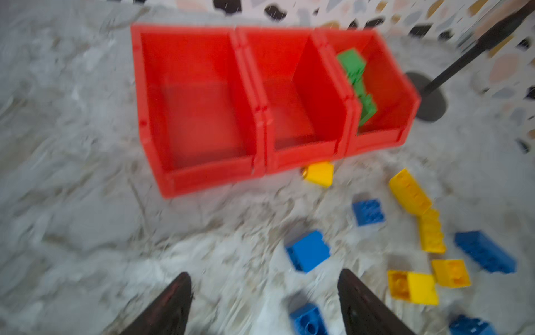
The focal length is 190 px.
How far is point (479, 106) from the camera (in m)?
0.44
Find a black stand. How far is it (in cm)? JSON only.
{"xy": [433, 106], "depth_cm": 37.8}
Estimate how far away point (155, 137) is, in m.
0.19
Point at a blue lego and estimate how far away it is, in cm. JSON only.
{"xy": [476, 244], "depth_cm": 27.3}
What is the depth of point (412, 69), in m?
0.43
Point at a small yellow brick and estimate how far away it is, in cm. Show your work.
Location: (318, 172)
Edge pixels: (302, 171), (333, 175)
Size in pixels = √((333 - 302)² + (175 - 171)²) = 31 px
Actual size ≈ 4.5 cm
Depth = focal length × actual size / size in pixels = 190 × 4.5 / 31 = 27.6 cm
